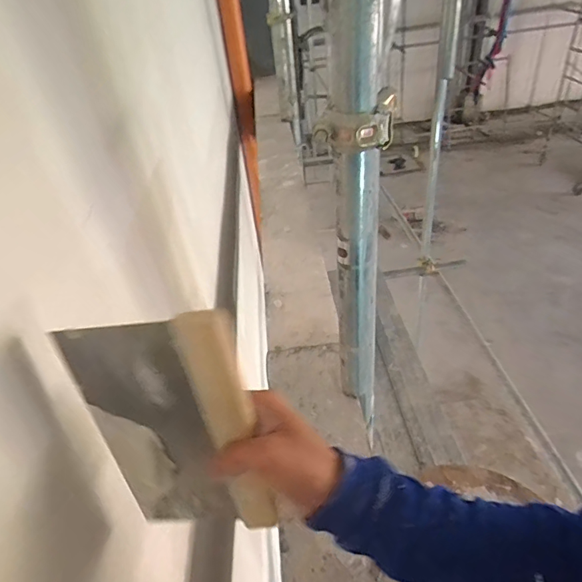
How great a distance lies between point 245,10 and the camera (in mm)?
2063

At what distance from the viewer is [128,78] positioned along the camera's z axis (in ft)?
1.849

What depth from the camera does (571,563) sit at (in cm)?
30.4

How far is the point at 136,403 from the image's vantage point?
305 mm

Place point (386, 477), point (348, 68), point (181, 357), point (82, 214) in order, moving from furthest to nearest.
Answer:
point (348, 68), point (82, 214), point (386, 477), point (181, 357)

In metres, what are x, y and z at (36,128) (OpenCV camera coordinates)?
(-0.191, -0.122, 0.329)

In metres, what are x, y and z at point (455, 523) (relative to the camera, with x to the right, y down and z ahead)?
(0.117, 0.165, 0.310)

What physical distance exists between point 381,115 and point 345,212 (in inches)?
4.77

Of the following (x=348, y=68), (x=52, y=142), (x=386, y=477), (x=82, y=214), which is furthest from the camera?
(x=348, y=68)

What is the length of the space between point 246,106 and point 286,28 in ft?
2.153

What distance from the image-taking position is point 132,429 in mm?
317

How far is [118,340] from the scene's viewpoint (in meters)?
0.280

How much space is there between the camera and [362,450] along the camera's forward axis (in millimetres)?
661

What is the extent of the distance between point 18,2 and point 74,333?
0.852 ft

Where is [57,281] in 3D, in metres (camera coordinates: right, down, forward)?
(-0.177, -0.007, 0.332)

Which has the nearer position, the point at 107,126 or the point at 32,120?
the point at 32,120

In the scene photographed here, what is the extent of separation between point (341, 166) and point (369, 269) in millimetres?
150

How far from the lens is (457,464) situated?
1446mm

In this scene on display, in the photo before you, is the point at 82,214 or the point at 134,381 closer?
the point at 134,381

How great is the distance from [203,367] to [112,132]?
0.334 m

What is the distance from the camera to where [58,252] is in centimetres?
34.1

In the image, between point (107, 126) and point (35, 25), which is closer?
point (35, 25)

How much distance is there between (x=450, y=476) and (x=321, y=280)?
0.871 meters
